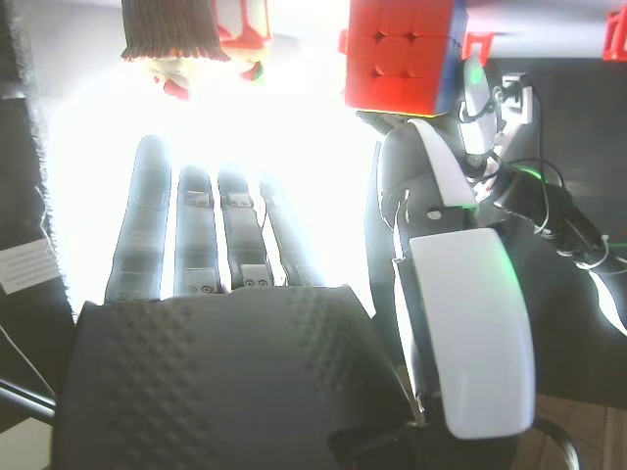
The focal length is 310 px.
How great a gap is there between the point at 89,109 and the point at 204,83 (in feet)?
0.634

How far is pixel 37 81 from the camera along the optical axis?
28.0 centimetres

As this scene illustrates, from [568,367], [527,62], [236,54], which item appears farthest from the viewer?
[568,367]

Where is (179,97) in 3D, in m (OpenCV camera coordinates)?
(-0.089, -0.101, 0.200)

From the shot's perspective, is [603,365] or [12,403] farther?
[603,365]

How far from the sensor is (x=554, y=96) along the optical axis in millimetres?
672

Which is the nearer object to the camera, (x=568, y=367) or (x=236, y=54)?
(x=236, y=54)

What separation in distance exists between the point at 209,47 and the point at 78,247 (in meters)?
0.276

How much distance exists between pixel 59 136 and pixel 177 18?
8.77 inches

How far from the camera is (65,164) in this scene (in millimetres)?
311

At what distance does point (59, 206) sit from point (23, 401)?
0.248m

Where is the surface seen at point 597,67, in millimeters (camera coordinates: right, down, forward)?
(593, -391, 614)

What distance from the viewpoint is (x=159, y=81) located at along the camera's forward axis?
0.656 feet

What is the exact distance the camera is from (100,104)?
1.052 ft

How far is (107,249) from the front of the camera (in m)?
0.360

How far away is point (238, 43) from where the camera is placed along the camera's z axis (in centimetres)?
26.7

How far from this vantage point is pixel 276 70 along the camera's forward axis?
1.606 ft

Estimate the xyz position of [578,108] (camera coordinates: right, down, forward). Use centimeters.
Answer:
(58.4, -32.1, 65.9)

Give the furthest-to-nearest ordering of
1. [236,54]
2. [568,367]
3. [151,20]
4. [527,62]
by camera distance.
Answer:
1. [568,367]
2. [527,62]
3. [236,54]
4. [151,20]

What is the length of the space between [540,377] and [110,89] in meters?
1.304

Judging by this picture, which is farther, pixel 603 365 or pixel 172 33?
pixel 603 365

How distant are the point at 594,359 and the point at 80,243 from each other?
4.172 feet

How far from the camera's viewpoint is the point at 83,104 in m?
0.310
